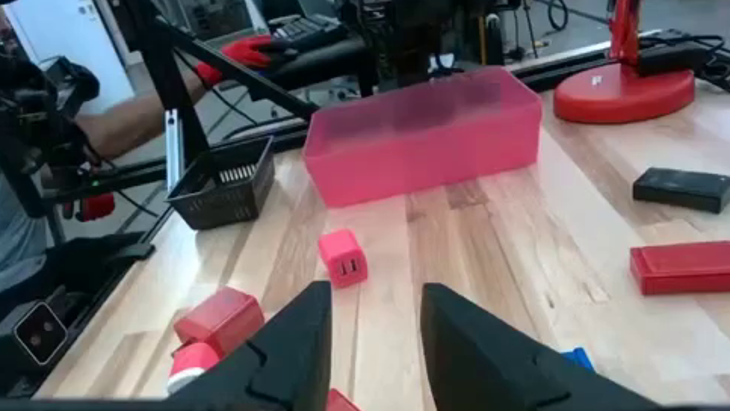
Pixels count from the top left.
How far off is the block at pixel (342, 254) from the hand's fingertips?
Approximately 11.6 inches.
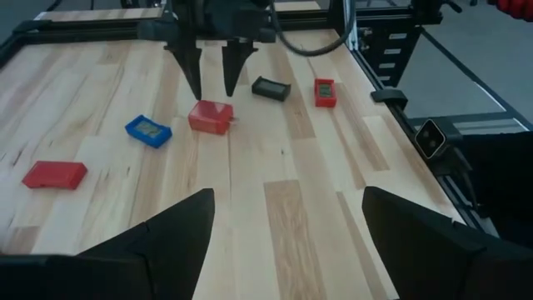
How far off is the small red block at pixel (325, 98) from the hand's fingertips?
Approximately 15.2 inches.
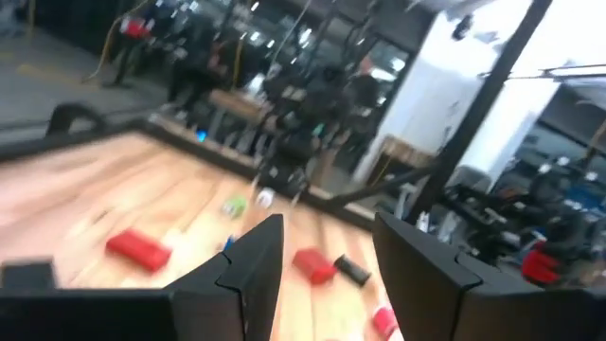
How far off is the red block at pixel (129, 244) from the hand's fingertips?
Approximately 13.2 inches.
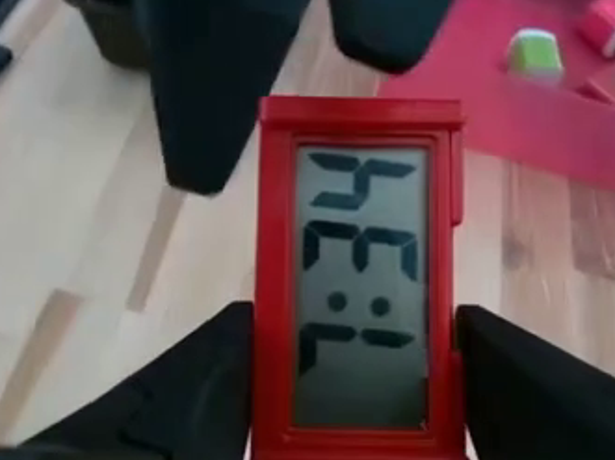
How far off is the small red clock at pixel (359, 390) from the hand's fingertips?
Approximately 0.6 inches.
